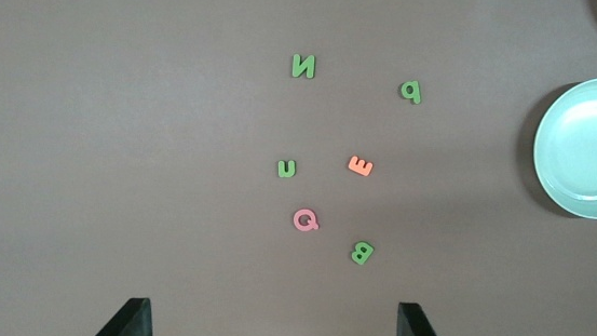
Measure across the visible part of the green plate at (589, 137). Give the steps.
True size ≈ 19.2 cm
Opposite edges: (588, 81), (588, 217)
Apparent size = 217 - 81 = 136 px
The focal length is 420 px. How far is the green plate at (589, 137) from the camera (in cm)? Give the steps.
Depth = focal length · true size / apparent size = 420 · 19.2 / 136 = 59.3 cm
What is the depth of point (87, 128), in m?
0.608
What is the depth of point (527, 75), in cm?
59.2
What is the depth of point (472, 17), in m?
0.585
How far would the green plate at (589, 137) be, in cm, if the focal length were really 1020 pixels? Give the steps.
Depth = focal length · true size / apparent size = 1020 · 19.2 / 136 = 144.0 cm
